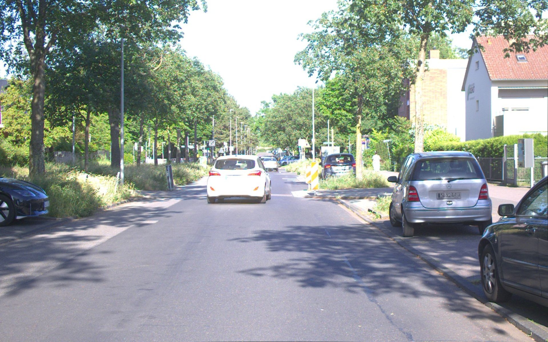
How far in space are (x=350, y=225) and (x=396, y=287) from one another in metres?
9.47

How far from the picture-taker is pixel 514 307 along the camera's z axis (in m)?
9.96

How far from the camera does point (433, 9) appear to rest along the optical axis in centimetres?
2253

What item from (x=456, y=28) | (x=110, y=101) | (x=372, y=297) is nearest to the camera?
(x=372, y=297)

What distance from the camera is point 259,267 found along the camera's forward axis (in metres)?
13.2

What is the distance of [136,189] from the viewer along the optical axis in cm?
3401

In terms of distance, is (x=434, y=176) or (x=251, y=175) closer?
(x=434, y=176)

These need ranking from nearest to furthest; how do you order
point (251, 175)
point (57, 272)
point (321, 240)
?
1. point (57, 272)
2. point (321, 240)
3. point (251, 175)

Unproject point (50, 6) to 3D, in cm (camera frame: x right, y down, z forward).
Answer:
(-748, -542, 3301)

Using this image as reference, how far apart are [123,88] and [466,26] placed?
1903cm

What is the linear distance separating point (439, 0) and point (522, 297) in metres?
15.2

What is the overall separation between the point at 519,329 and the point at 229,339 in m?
2.80

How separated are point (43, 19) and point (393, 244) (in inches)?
763

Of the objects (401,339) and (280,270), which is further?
(280,270)

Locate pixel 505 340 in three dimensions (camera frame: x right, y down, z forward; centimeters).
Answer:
(203, 149, 848)

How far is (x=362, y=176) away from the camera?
42.6 meters

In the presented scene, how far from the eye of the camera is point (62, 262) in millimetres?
13879

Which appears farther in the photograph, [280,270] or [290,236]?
[290,236]

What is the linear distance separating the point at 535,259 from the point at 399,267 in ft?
15.0

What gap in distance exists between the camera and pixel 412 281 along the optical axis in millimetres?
12149

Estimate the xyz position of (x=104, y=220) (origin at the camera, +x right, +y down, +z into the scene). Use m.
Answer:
(-3.88, 1.21, 22.69)

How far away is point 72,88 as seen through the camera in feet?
133

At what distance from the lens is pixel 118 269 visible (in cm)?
1310
